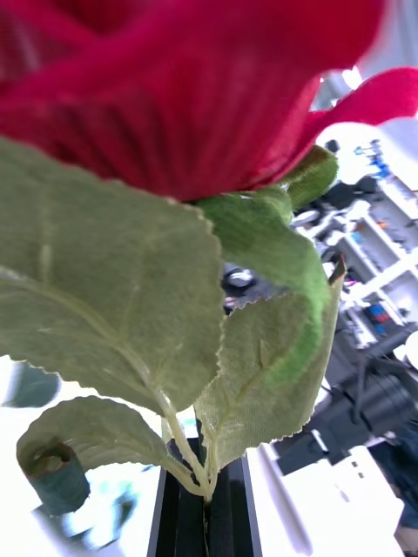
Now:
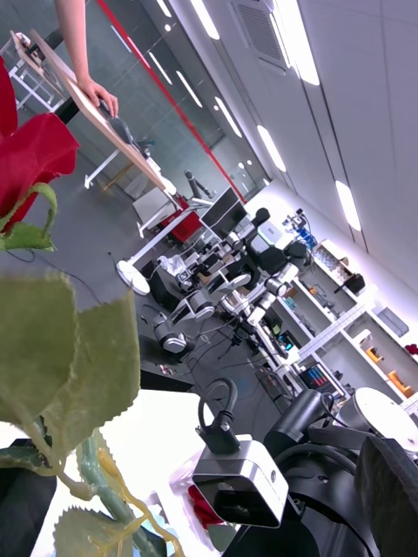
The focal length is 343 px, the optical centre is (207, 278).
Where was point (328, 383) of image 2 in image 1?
[392, 320]
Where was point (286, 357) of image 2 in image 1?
[348, 292]
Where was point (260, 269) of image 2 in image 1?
[330, 205]
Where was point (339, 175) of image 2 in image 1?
out of view
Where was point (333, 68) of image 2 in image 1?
out of view
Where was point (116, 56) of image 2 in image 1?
out of view
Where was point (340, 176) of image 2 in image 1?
out of view
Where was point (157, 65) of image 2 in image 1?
out of view
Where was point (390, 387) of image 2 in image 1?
out of view
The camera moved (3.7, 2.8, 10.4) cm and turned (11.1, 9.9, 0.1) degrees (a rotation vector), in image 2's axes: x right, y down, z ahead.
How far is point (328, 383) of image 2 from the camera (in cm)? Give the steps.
Same point in image 1: (392, 320)
Lens distortion: small
With the camera's turn undone = (392, 320) rotated by (-11.1, -9.9, -0.1) degrees = (327, 384)
Parallax in x = 327 - 328 = -1 px, too small to triangulate
Depth ≈ 293.2 cm
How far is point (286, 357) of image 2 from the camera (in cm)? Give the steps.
Same point in image 1: (348, 292)
Lens distortion: small
With the camera's turn undone = (348, 292) rotated by (-11.1, -9.9, -0.1) degrees = (285, 357)
Parallax in x = 285 - 286 = -1 px, too small to triangulate
Depth ≈ 324.8 cm
